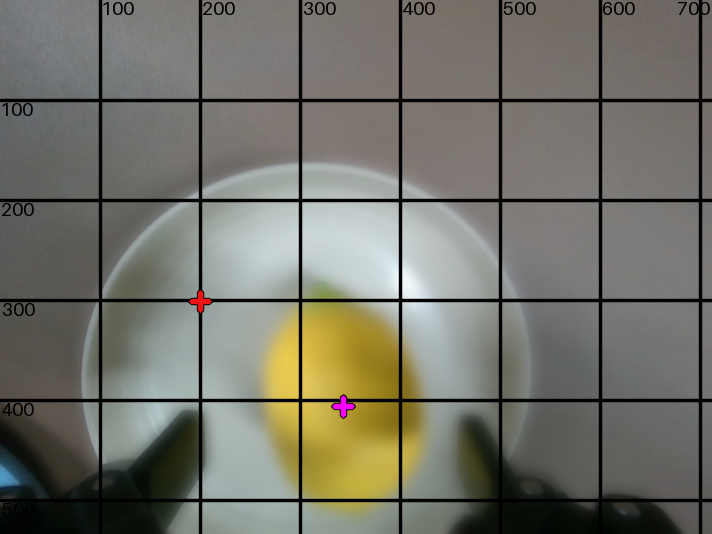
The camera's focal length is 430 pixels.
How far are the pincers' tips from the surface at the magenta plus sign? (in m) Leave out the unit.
0.018
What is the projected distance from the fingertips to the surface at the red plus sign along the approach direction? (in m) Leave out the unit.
0.036
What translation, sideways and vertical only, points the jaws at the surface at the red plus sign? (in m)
left 0.062, then up 0.046
